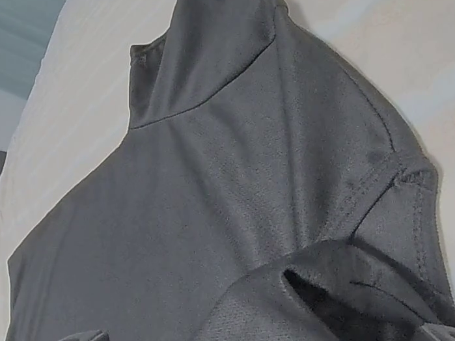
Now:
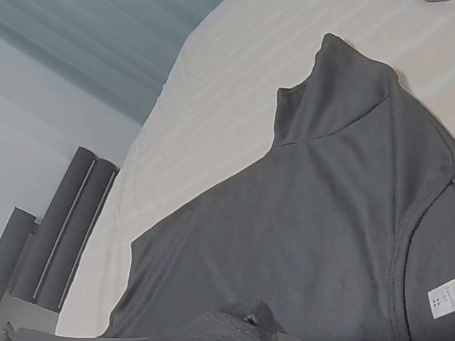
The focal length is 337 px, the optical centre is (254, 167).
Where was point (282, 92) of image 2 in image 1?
[135, 51]
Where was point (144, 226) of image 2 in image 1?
[17, 239]
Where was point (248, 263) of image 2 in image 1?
[114, 303]
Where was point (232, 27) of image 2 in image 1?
out of view
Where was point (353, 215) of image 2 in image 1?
[235, 237]
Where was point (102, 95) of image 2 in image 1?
out of view
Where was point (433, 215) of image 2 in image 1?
[365, 243]
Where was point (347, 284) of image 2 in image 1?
out of view
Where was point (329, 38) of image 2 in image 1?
out of view
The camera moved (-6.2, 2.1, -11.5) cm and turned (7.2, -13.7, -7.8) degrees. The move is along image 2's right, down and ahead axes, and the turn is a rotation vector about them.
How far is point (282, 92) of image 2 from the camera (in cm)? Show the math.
Match in image 1: (135, 51)
Lens distortion: too large to triangulate
Estimated depth ~ 45.2 cm
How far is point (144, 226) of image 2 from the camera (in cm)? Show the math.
Match in image 1: (17, 239)
Lens distortion: too large to triangulate
Estimated depth ~ 70.8 cm
